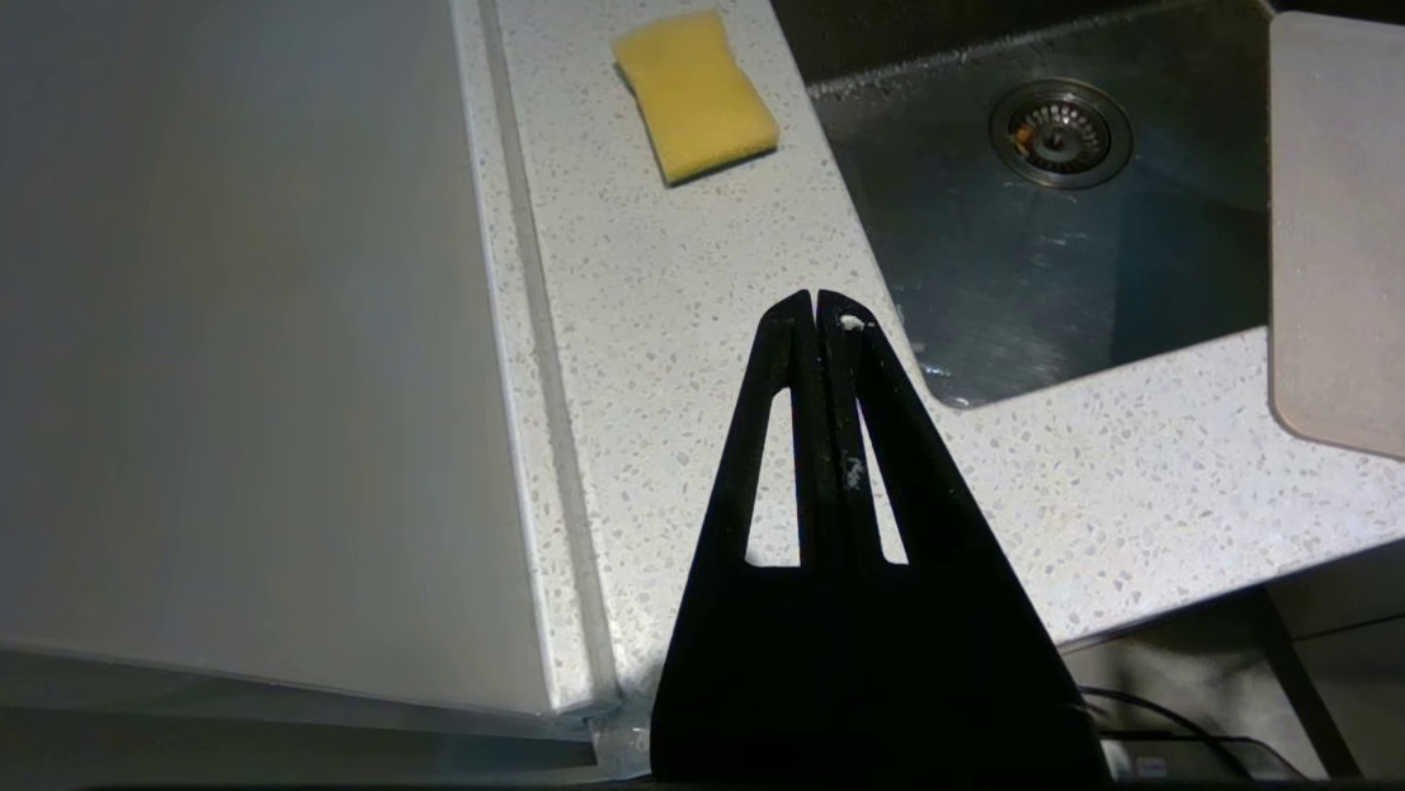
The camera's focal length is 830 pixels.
[request] Any idea how wide the sponge at pixel (693,95) is? No need to be exact.
[reply] 58 mm
[request] How much is the distance from the sponge at pixel (693,95) to the countertop at pixel (697,258)? No need to be exact.
[reply] 88 mm
